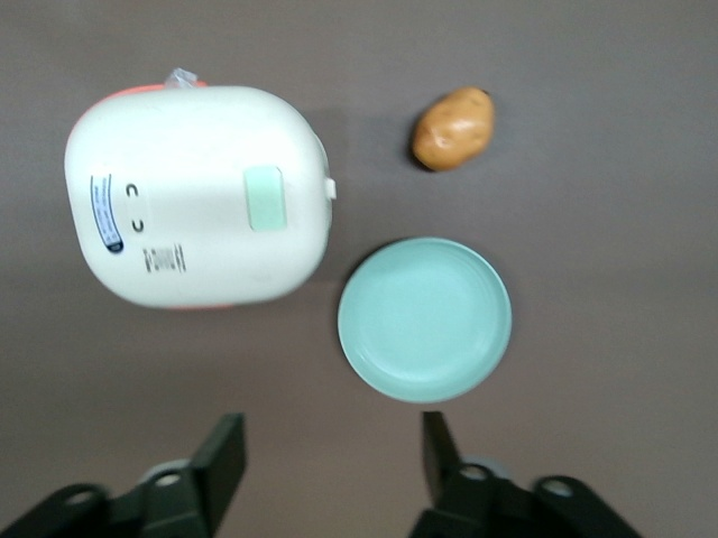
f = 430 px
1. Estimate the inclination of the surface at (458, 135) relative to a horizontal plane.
around 8°
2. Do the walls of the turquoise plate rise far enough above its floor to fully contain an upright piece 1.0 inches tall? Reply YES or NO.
NO
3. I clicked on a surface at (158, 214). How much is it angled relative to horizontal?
around 2°
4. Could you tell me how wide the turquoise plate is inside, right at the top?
around 7.4 inches
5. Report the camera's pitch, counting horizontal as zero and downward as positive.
around 79°
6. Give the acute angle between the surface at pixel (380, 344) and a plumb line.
around 86°
